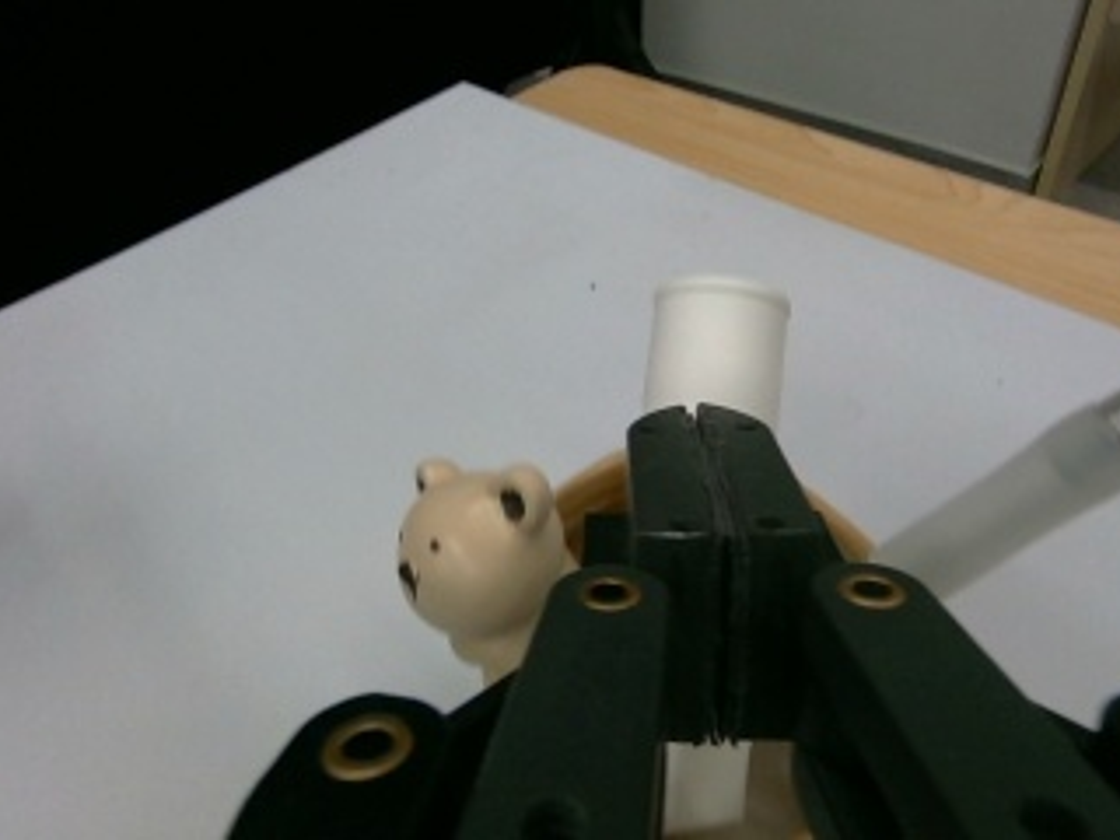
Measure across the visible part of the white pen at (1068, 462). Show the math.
Real size ≈ 1.1 cm
Edges: (1049, 431), (1095, 506)
Size in pixels = √((1095 − 1049)² + (506 − 431)²) = 88 px
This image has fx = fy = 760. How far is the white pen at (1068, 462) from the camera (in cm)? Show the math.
Depth = focal length × real size ÷ size in pixels = 760 × 1.1 ÷ 88 = 9.5 cm
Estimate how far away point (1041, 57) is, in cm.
115.7
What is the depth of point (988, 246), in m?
0.34
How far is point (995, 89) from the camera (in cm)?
122.6
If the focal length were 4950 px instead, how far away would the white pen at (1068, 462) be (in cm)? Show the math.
Depth = focal length × real size ÷ size in pixels = 4950 × 1.1 ÷ 88 = 61.9 cm
